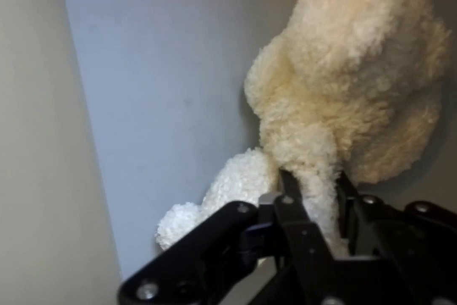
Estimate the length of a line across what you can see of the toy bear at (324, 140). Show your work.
Actual size ≈ 9.6 cm
Edges: (245, 94), (389, 178)
Size in the image = √((389 - 245)² + (178 - 94)²) = 167 px
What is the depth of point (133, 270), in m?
0.212
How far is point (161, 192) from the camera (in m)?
0.206
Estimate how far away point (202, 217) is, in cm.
18.4
